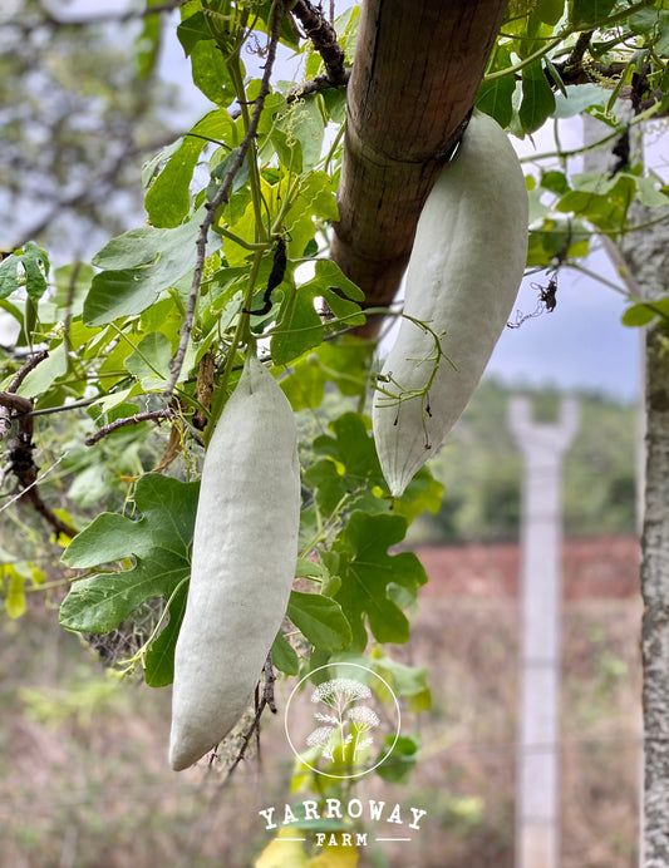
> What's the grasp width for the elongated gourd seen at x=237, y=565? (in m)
approx. 0.060 m
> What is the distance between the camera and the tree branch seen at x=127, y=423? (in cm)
approx. 91.4 cm
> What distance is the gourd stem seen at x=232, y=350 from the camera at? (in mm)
approx. 868 mm
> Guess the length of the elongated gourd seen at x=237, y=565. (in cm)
approx. 23.1 cm
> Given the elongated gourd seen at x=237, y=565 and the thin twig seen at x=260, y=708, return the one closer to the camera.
the elongated gourd
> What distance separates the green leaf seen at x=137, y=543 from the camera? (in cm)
approx. 95.2 cm
